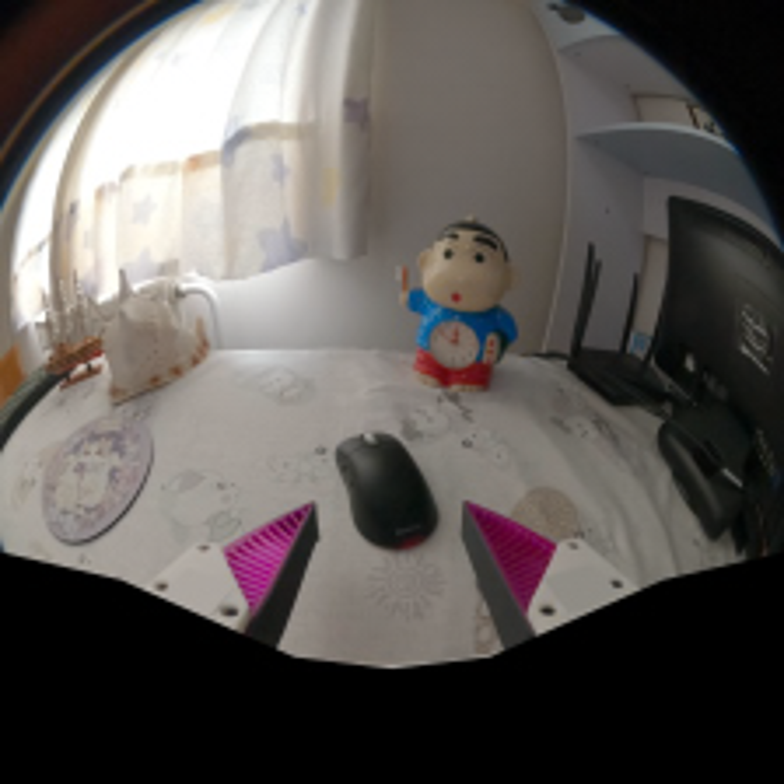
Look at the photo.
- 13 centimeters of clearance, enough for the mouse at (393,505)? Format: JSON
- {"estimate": true}
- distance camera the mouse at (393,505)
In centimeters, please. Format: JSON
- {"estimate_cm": 22.0}
